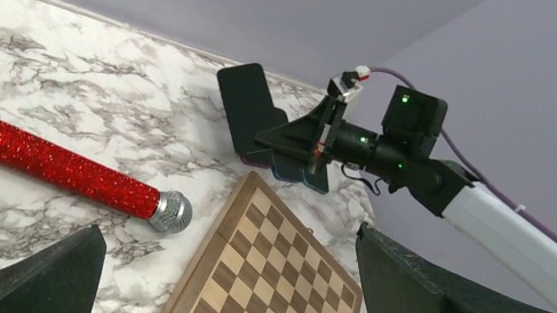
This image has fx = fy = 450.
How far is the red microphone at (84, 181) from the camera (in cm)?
45.0
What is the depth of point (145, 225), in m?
0.530
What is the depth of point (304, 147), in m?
0.603
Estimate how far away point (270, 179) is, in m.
0.737
